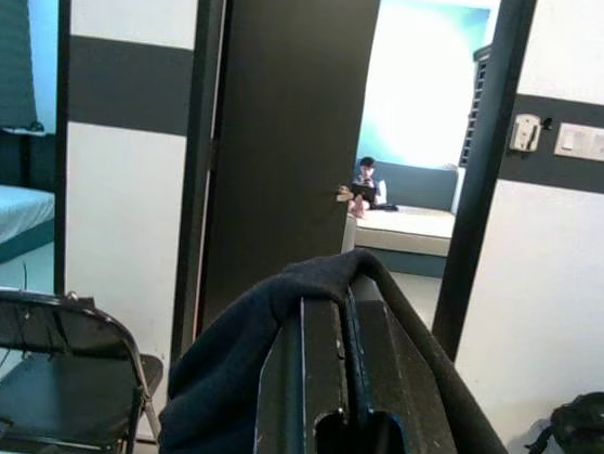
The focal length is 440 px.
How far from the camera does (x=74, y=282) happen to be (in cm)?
108.8

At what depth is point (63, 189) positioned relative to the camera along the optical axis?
103.8 centimetres

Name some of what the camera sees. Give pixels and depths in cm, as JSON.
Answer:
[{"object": "dark cloth", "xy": [241, 374], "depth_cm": 10.4}]

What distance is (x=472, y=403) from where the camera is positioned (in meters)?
0.097

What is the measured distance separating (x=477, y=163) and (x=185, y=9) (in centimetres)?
79.5

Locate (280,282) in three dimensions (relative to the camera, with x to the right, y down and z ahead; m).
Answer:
(-0.005, 0.012, 0.094)

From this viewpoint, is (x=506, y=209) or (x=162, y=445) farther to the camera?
(x=506, y=209)

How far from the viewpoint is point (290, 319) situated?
89 mm

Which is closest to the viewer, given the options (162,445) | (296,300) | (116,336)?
(296,300)

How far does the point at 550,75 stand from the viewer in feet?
3.261

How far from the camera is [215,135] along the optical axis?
3.878 ft

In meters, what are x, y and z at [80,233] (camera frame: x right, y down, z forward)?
(-0.542, 0.015, 1.062)

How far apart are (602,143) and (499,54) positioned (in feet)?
1.040

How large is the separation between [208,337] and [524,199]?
1.131m

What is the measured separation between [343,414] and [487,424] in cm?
4.7

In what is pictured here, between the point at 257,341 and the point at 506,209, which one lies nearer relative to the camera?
the point at 257,341

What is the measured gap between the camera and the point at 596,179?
1.050 meters

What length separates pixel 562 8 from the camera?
3.171 ft
